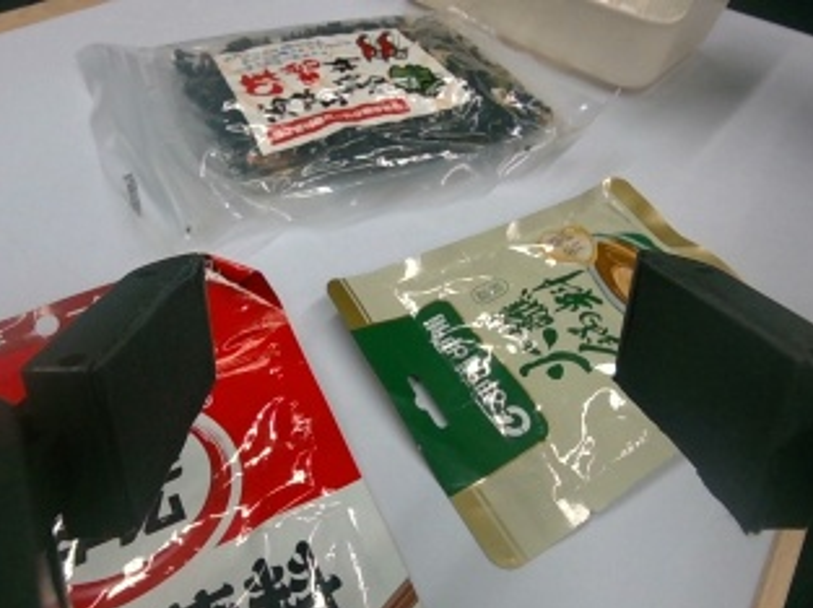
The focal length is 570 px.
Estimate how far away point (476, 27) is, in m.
0.425
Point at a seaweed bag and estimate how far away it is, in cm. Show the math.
Pixel: (484, 320)
Edge pixels: (495, 229), (642, 480)
Apparent size = √((642 − 495)² + (480 − 229)²) = 291 px
Real size ≈ 12.8 cm
Depth = focal length × real size ÷ apparent size = 570 × 12.8 ÷ 291 = 25.1 cm
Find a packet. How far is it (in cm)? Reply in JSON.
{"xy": [279, 123], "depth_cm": 29.5}
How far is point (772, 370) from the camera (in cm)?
7.3
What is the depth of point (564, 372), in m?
0.223
